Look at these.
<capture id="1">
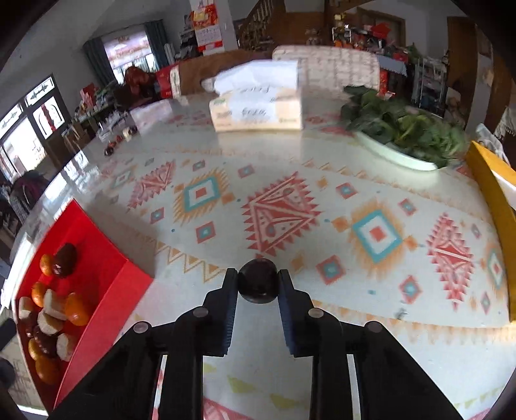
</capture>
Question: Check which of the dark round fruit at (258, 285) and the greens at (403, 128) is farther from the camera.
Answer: The more distant is the greens.

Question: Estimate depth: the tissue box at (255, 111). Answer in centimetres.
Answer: 25.5 cm from the camera.

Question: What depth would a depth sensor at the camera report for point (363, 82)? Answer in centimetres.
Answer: It's 50.8 cm away.

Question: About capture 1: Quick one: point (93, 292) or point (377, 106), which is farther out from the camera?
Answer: My answer is point (377, 106).

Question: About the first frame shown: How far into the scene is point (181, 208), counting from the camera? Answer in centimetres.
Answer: It's 20.5 cm away.

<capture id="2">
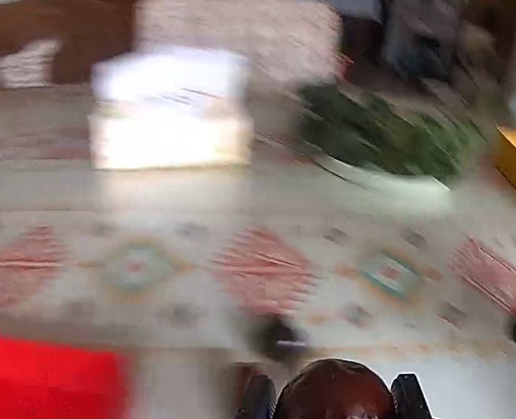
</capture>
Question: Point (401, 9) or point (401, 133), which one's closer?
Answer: That would be point (401, 133).

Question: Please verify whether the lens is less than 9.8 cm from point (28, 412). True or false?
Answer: False.

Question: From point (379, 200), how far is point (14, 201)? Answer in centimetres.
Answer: The distance is about 34.4 cm.

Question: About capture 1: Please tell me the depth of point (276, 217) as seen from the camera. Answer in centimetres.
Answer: I'd say 17.6 cm.

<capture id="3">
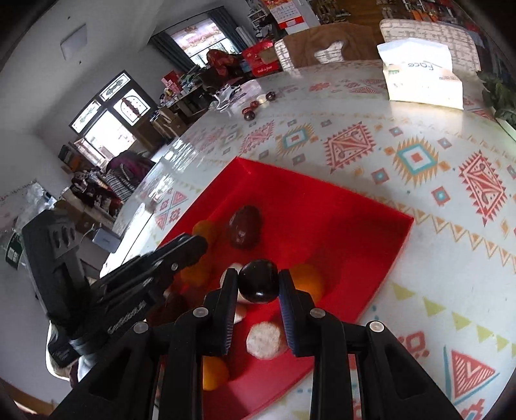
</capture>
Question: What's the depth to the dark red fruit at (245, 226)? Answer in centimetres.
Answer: Looks like 19.8 cm.

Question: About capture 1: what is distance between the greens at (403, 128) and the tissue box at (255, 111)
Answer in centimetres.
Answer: Roughly 20.5 cm.

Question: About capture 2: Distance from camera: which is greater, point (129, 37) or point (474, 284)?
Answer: Point (129, 37) sits farther back.

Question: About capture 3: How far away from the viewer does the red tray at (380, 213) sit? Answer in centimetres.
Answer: 12.9 cm or so.

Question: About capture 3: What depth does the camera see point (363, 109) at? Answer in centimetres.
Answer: Approximately 24.4 cm.

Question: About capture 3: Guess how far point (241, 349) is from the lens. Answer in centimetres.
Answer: Maybe 15.0 cm.

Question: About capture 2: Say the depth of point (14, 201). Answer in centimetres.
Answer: Its depth is about 36.7 cm.

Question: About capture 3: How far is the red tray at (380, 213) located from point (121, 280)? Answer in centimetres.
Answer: Approximately 23.7 cm.

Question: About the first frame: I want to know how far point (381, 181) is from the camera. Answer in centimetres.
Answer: Maybe 18.5 cm.

